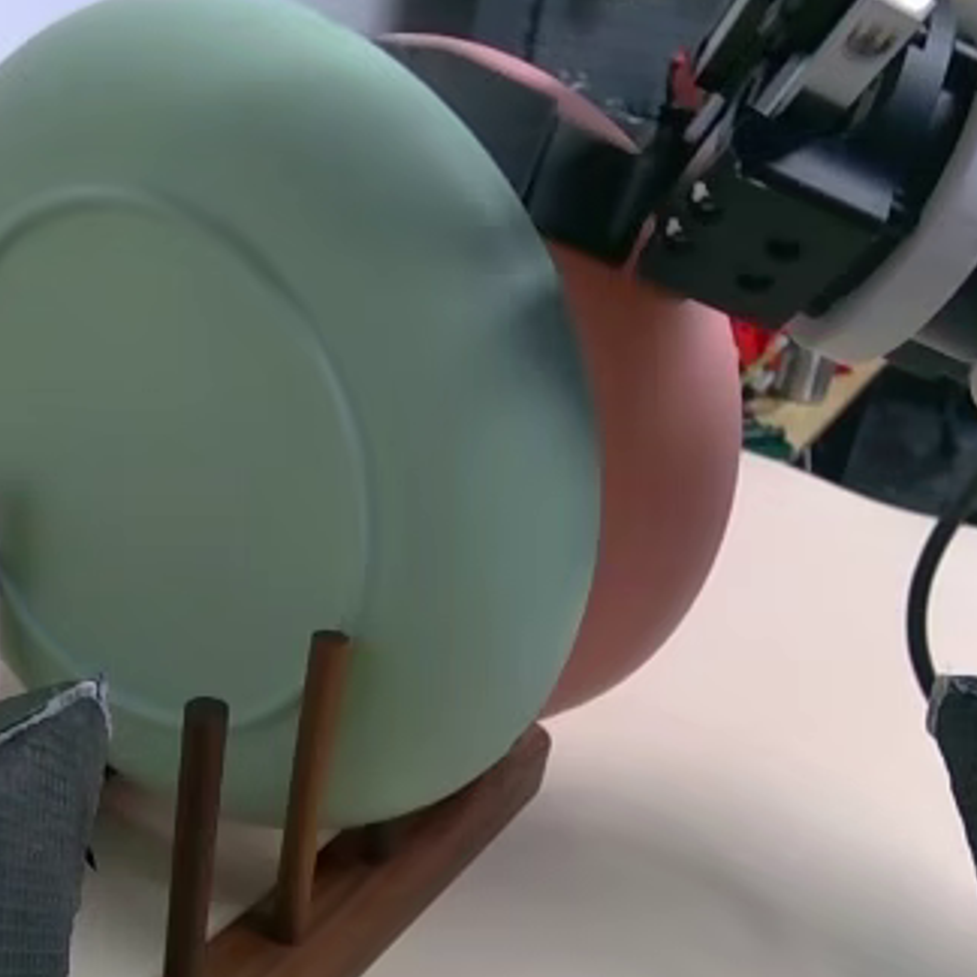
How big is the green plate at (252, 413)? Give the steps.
Real size ≈ 17.8 cm
Edges: (27, 42), (473, 777)
Size in the image = sqrt((473 - 27)^2 + (777 - 42)^2) = 860 px
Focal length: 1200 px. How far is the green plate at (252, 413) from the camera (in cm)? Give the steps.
Depth = focal length * real size / size in the image = 1200 * 17.8 / 860 = 24.8 cm
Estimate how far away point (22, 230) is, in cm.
24.8
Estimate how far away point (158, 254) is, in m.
0.231
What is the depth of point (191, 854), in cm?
21.6
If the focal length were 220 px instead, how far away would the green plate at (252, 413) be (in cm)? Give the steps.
Depth = focal length * real size / size in the image = 220 * 17.8 / 860 = 4.6 cm
